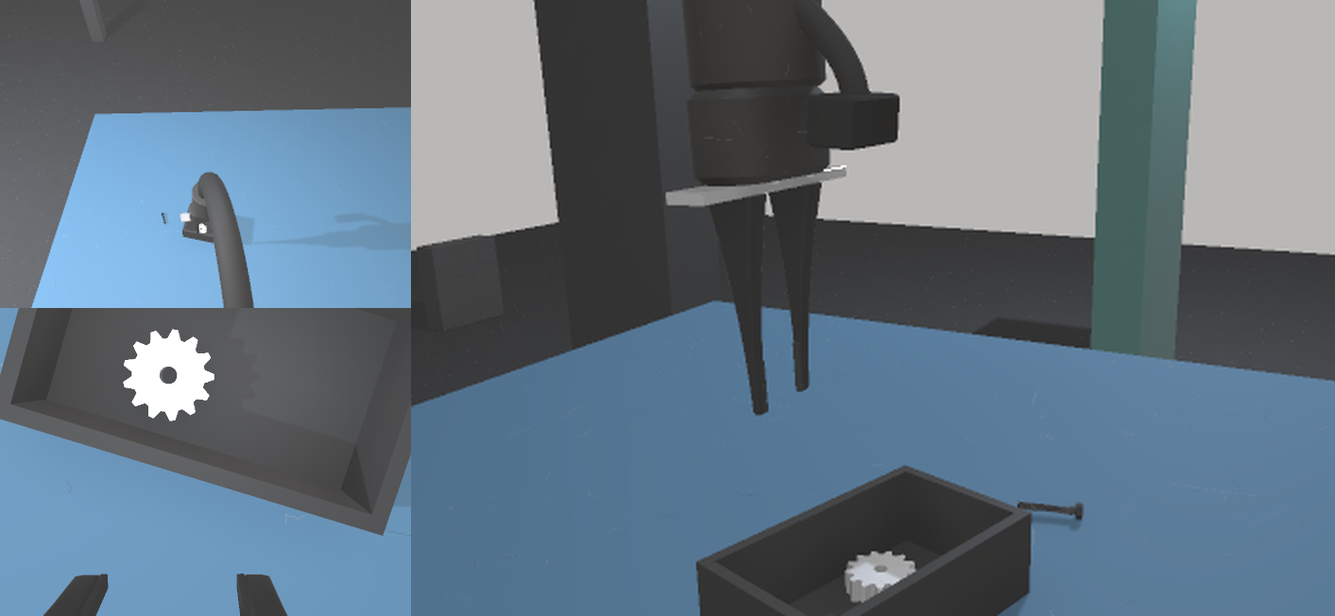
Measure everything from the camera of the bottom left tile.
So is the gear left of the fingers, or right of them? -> left
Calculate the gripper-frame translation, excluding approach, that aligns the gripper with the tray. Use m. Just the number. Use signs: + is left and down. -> (-0.037, -0.067)
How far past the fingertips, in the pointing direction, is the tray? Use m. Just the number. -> 0.107
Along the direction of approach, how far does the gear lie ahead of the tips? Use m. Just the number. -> 0.093
